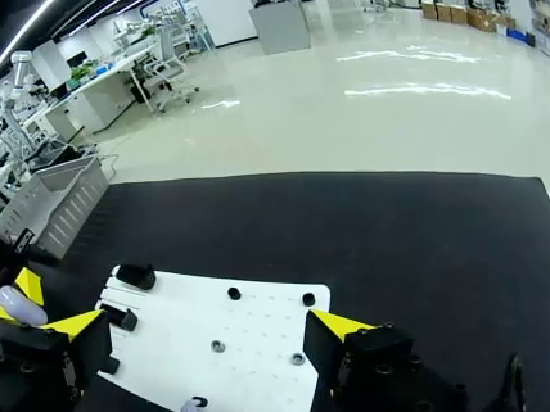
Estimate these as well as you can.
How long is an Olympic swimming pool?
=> An Olympic swimming pool is 50 metres long.
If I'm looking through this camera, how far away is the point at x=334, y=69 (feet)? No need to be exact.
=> That's 9 feet.
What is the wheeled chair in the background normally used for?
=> Sitting at a desk
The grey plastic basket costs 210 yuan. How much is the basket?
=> 210 yuan
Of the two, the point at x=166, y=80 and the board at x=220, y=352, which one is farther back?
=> That would be the point at x=166, y=80.
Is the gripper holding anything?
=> No, the grippers don't appear to be holding anything.
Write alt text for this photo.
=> A white board with small parts lies on a black surface in front of robot grippers in a bright lab.
